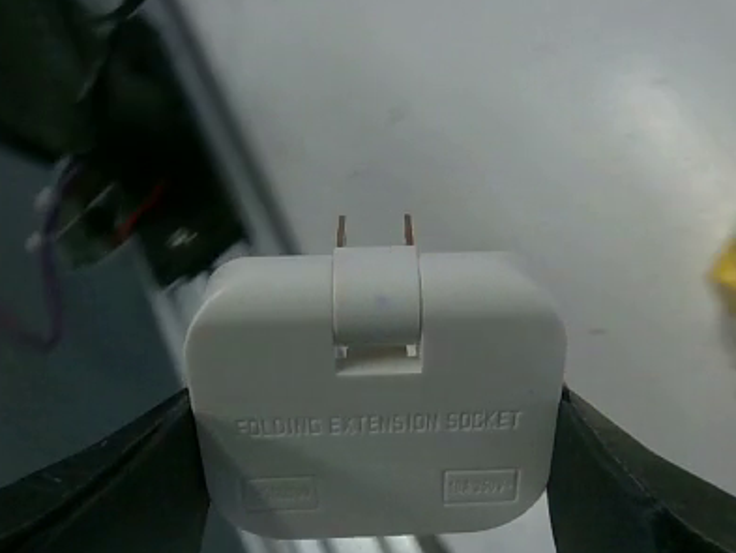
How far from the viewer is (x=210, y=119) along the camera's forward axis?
1.558ft

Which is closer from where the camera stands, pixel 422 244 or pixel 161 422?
pixel 161 422

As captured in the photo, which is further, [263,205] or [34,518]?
[263,205]

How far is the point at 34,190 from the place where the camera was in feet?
1.80

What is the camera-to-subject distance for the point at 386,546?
0.35 metres

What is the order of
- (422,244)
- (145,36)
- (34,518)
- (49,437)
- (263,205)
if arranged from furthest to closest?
(145,36), (49,437), (263,205), (422,244), (34,518)

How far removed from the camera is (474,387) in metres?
0.12

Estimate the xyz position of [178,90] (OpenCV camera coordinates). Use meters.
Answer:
(-0.123, -0.121, 0.494)

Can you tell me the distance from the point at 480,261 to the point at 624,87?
257 mm

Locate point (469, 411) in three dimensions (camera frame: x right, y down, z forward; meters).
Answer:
(0.018, 0.023, 0.126)

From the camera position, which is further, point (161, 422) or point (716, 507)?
point (161, 422)

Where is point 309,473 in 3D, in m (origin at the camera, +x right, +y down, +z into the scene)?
(-0.010, 0.035, 0.131)

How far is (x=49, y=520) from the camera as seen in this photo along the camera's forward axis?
0.08 meters

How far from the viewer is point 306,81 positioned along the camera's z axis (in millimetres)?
445

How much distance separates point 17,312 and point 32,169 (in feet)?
0.35

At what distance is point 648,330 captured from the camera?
1.024 feet

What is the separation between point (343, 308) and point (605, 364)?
229 millimetres

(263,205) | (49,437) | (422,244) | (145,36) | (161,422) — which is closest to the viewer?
(161,422)

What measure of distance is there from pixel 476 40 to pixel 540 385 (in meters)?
0.30

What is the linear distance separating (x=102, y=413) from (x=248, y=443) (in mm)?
367

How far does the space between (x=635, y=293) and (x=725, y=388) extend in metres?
0.06

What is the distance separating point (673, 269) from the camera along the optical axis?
1.027 ft

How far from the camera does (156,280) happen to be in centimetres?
46.0
